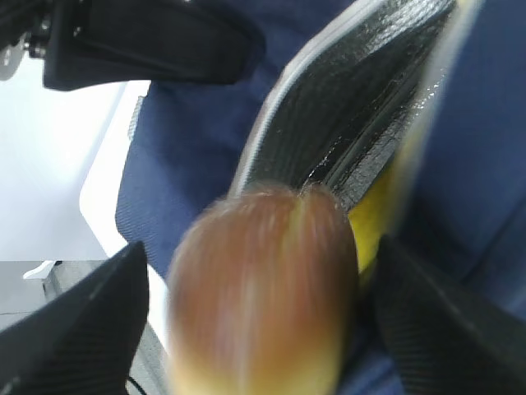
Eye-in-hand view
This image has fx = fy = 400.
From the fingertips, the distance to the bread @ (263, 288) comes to 2.1 centimeters.
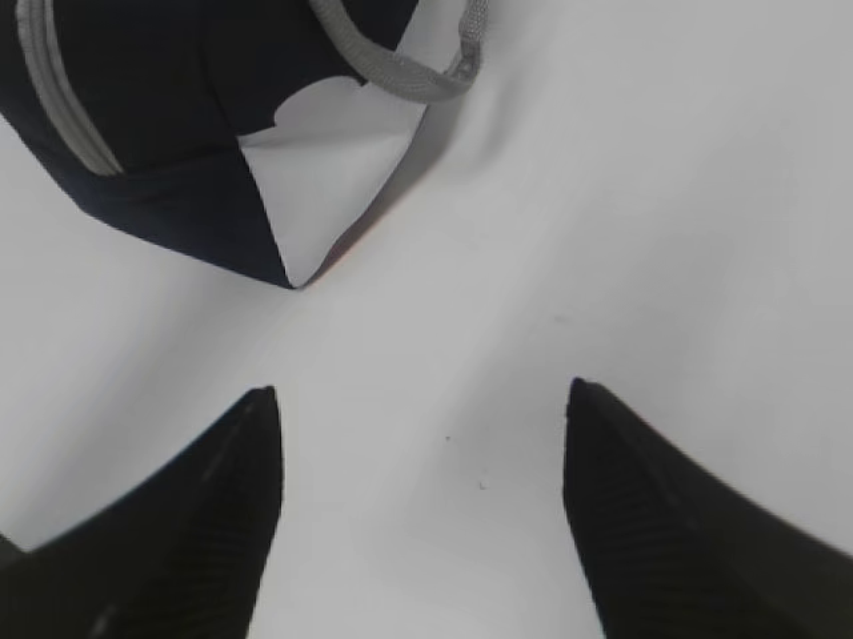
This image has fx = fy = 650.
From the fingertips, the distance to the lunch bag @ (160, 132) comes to 19.1 centimeters.
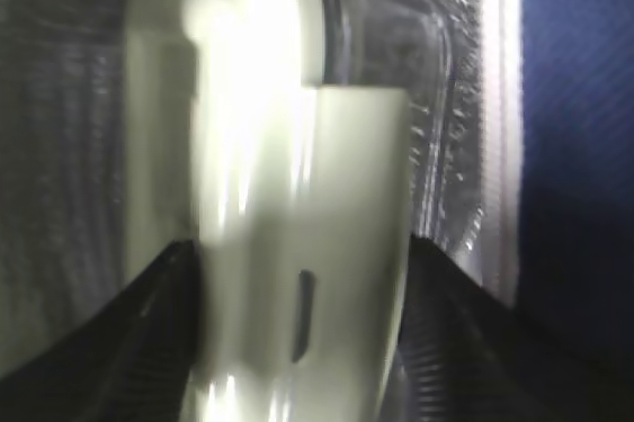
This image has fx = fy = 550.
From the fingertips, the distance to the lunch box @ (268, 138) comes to 3.9 centimeters.
